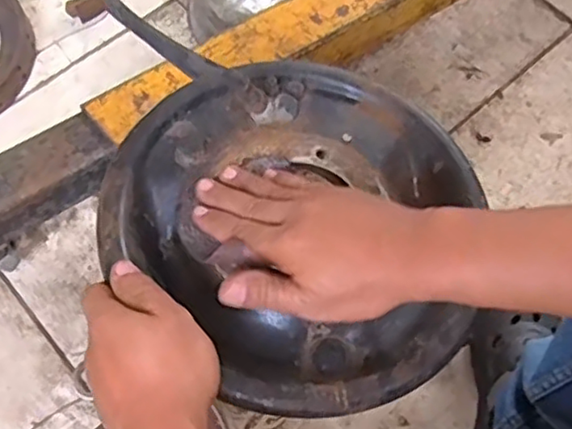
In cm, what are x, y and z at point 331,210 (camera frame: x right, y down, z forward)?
(2.8, -0.3, 39.2)

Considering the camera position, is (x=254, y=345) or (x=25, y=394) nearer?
(x=254, y=345)

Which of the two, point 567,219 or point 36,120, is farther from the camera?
point 36,120

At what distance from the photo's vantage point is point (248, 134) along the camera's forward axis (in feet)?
1.596

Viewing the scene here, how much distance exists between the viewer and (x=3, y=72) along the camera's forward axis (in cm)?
80.4

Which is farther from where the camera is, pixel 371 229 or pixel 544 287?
pixel 371 229

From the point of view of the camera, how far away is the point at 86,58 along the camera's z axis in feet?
2.797

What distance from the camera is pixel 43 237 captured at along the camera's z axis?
75.7cm

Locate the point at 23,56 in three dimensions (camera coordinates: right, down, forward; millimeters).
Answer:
(-336, -202, 814)

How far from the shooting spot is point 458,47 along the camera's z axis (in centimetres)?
88.4

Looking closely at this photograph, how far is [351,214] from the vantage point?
38.9 cm

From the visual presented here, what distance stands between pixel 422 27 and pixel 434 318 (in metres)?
0.580

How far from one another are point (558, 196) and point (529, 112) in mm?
131

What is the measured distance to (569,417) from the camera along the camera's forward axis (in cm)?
53.3

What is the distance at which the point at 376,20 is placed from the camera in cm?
71.1

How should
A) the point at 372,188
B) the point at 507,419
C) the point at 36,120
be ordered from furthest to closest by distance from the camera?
the point at 36,120
the point at 507,419
the point at 372,188

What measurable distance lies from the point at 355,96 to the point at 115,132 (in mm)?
253

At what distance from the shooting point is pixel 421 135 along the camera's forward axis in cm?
49.8

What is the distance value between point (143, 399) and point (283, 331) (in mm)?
112

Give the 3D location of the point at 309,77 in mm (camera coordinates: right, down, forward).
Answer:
(18, -110, 512)

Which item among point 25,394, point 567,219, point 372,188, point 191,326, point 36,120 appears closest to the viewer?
point 567,219

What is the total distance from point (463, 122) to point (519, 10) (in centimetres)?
21.2

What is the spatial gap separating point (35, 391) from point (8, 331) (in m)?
0.076
